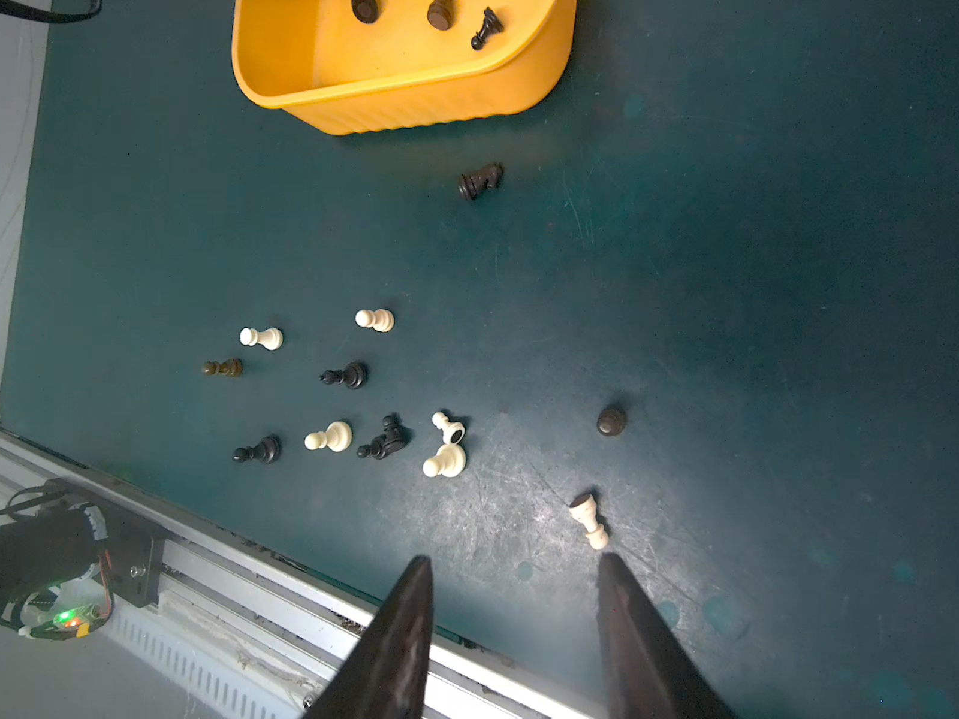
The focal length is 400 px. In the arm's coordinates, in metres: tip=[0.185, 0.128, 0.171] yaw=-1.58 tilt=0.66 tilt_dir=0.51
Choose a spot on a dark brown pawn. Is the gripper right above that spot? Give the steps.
Dark brown pawn: pixel (612, 420)
Where the gripper would land: (600, 468)
Gap right in the picture: about 0.010 m
Gap up in the picture: about 0.029 m
Picture right, in the arm's axes = (cos(yaw), sin(yaw)) = (cos(-1.58), sin(-1.58)) = (-0.009, -1.000)
Picture up, in the arm's axes = (-sin(yaw), cos(yaw)) = (1.000, -0.009)
Move = gap right * picture right + gap up * picture up = 0.010 * (-0.009, -1.000) + 0.029 * (1.000, -0.009) = (0.029, -0.010) m
New position = tip + move = (0.185, 0.128) + (0.029, -0.010) = (0.214, 0.118) m
Distance to move = sqrt(0.029^2 + (-0.010)^2) = 0.031 m
Lined up (within 0.02 m)? 0.031 >= 0.02, so no
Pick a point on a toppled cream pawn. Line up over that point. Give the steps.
Toppled cream pawn: pixel (585, 520)
Where the gripper would land: (600, 468)
Gap right in the picture: about -0.008 m
Gap up in the picture: about -0.027 m
Picture right, in the arm's axes = (cos(yaw), sin(yaw)) = (cos(-1.58), sin(-1.58)) = (-0.009, -1.000)
Picture up, in the arm's axes = (-sin(yaw), cos(yaw)) = (1.000, -0.009)
Move = gap right * picture right + gap up * picture up = -0.008 * (-0.009, -1.000) + (-0.027) * (1.000, -0.009) = (-0.027, 0.008) m
New position = tip + move = (0.185, 0.128) + (-0.027, 0.008) = (0.158, 0.136) m
Distance to move = sqrt((-0.027)^2 + 0.008^2) = 0.028 m
Already lined up (within 0.02 m)? 0.028 >= 0.02, so no
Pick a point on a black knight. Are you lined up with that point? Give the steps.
Black knight: pixel (479, 180)
Where the gripper would land: (600, 468)
Gap right in the picture: about -0.078 m
Gap up in the picture: about 0.181 m
Picture right, in the arm's axes = (cos(yaw), sin(yaw)) = (cos(-1.58), sin(-1.58)) = (-0.009, -1.000)
Picture up, in the arm's axes = (-sin(yaw), cos(yaw)) = (1.000, -0.009)
Move = gap right * picture right + gap up * picture up = -0.078 * (-0.009, -1.000) + 0.181 * (1.000, -0.009) = (0.182, 0.076) m
New position = tip + move = (0.185, 0.128) + (0.182, 0.076) = (0.367, 0.204) m
Distance to move = sqrt(0.182^2 + 0.076^2) = 0.197 m
Lined up (within 0.02 m)? 0.197 >= 0.02, so no
